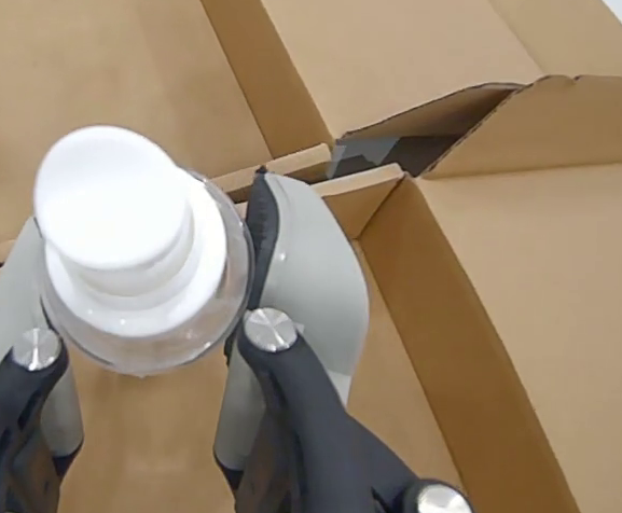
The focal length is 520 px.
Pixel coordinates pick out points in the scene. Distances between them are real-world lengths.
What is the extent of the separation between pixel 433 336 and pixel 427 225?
53mm

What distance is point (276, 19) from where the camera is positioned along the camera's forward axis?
0.25m

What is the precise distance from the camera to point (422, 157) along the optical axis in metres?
0.24

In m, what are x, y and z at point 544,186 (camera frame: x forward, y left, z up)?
(0.277, -0.110, 0.034)

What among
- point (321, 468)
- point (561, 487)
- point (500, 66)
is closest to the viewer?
point (321, 468)

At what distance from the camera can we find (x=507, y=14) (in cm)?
38.3

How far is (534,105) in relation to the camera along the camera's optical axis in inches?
8.95

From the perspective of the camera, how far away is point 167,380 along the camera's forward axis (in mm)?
251

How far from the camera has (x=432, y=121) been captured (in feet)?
0.74

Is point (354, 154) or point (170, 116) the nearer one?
point (354, 154)

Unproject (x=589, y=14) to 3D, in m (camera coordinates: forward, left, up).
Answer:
(0.379, -0.185, 0.163)

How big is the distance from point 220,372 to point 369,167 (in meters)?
0.12

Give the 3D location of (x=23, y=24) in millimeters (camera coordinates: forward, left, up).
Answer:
(301, 190, 157)

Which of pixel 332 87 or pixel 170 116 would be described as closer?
pixel 332 87

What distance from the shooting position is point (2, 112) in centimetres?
27.9

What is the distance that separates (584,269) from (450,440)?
0.322 feet

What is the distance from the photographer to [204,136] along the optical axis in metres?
0.30

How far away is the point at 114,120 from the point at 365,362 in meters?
0.20

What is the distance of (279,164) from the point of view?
8.90 inches

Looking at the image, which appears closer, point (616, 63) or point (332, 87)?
point (332, 87)

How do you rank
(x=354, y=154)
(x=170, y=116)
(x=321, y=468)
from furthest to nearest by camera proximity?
(x=170, y=116)
(x=354, y=154)
(x=321, y=468)

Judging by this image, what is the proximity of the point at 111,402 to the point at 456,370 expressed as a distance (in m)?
0.16

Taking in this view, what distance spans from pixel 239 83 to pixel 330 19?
0.07 m
